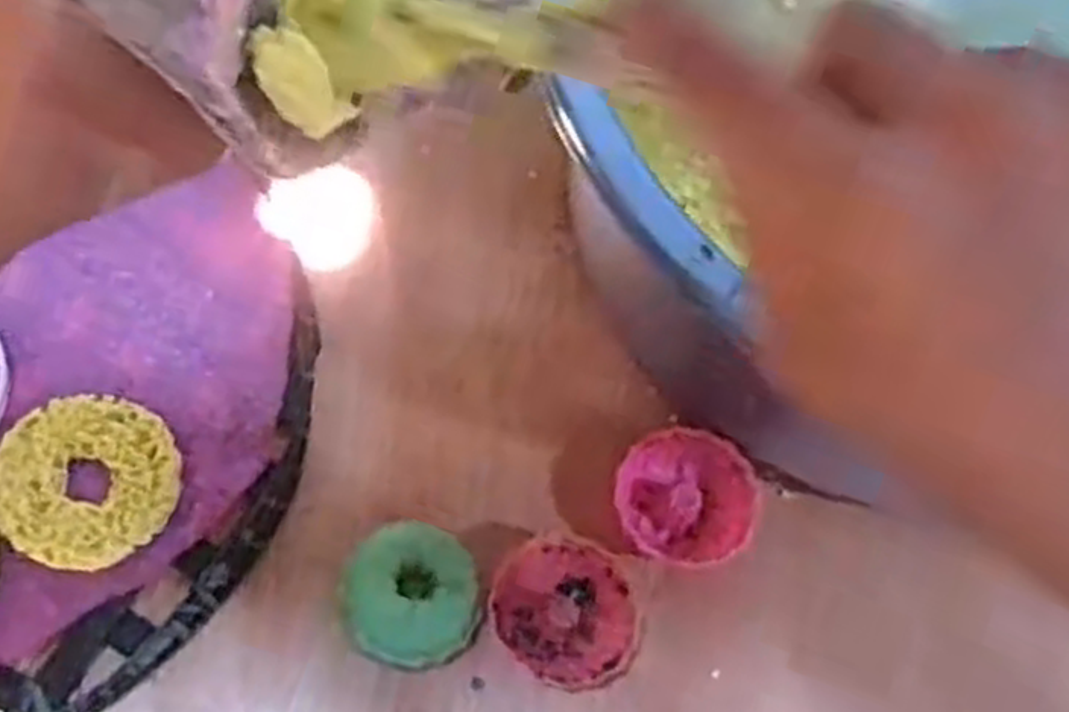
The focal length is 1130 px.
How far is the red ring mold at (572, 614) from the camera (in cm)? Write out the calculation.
Edge pixels: (564, 536), (564, 691)
True span ≈ 6.6 cm
Span in the image = 691 − 536 = 155 px
Distance from the camera = focal length × true span ÷ span in the image = 1130 × 6.6 ÷ 155 = 48.1 cm
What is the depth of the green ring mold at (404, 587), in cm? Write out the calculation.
Edge pixels: (412, 520), (412, 672)
True span ≈ 6.4 cm
Span in the image = 672 − 520 = 152 px
Distance from the camera = focal length × true span ÷ span in the image = 1130 × 6.4 ÷ 152 = 47.6 cm
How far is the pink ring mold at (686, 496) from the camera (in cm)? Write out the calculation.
Edge pixels: (612, 496), (761, 496)
True span ≈ 6.7 cm
Span in the image = 761 − 612 = 149 px
Distance from the camera = focal length × true span ÷ span in the image = 1130 × 6.7 ÷ 149 = 50.8 cm
